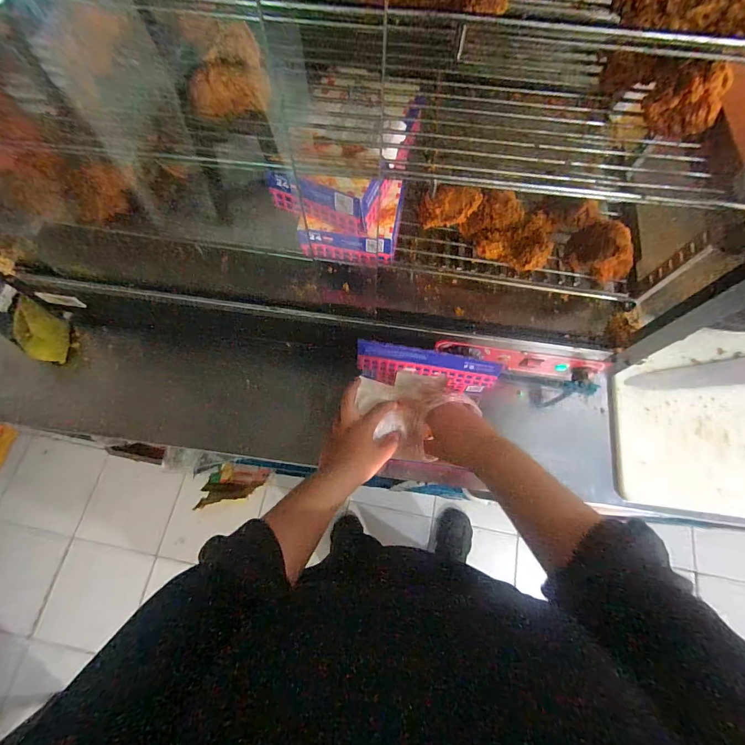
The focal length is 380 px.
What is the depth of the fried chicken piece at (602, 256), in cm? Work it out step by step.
Edge pixels: (563, 252), (634, 252)
Real span: about 8.6 cm
Span in pixels = 634 - 563 = 71 px
Distance from the camera = focal length * real span / span in pixels = 380 * 8.6 / 71 = 46.0 cm
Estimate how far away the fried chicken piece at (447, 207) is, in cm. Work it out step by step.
Edge pixels: (419, 204), (480, 204)
Real span: about 7.6 cm
Span in pixels = 480 - 419 = 61 px
Distance from the camera = focal length * real span / span in pixels = 380 * 7.6 / 61 = 47.3 cm
